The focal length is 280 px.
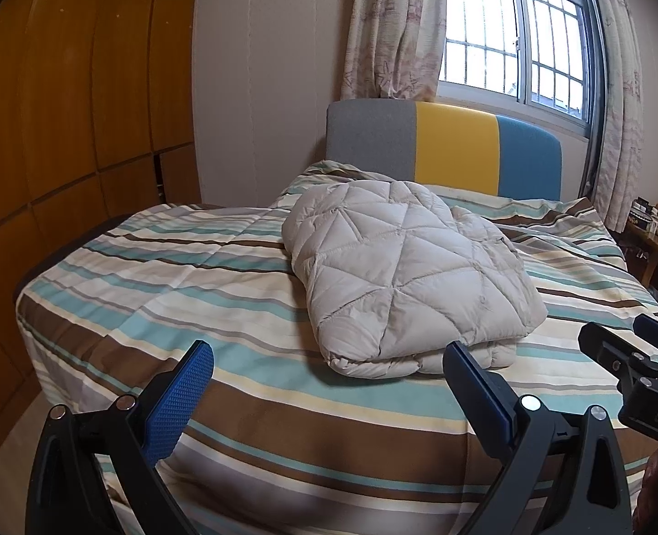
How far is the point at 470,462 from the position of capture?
0.584 feet

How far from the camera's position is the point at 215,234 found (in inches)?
22.59

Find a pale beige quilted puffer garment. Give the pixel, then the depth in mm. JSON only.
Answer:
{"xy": [401, 275], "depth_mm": 276}

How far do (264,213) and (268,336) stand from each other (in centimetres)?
42.0

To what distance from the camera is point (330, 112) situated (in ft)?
3.58

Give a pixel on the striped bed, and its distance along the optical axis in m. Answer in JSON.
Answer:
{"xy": [247, 394], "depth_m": 0.247}

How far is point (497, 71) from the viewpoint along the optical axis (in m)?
1.15

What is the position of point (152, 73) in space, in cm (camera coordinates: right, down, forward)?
(-93.6, -102.7, 101.1)

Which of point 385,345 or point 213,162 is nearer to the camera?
point 385,345

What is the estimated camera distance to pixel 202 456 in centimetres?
18.6

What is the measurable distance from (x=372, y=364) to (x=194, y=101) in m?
1.87

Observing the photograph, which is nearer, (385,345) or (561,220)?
(385,345)

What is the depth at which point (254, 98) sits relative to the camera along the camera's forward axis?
135.9 cm

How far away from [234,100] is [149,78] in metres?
0.54

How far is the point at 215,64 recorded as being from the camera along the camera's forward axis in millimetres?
1274

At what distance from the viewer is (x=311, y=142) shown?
1.43 metres

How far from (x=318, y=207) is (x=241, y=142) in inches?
53.86

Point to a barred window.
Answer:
[511, 34]

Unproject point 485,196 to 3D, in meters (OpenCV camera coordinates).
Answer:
(0.653, -0.294, 1.022)

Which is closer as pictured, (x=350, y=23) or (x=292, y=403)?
(x=292, y=403)
